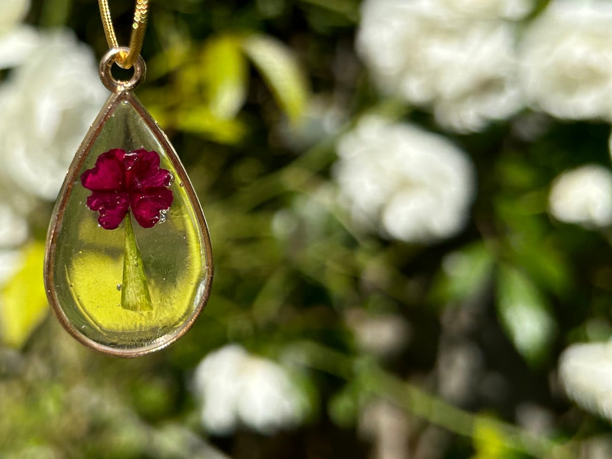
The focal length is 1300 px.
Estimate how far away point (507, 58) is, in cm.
18.8
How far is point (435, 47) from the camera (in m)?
0.188
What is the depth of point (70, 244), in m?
0.135
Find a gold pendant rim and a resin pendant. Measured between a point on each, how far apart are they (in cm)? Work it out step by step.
Gold pendant rim: pixel (64, 199), depth: about 13.5 cm
Resin pendant: pixel (126, 234), depth: about 13.5 cm
Difference across the image: about 0.7 cm
Depth difference = 13.5 - 13.5 = 0.0 cm
Distance = sqrt(difference across the image^2 + depth difference^2) = sqrt(0.7^2 + 0.0^2) = 0.7 cm
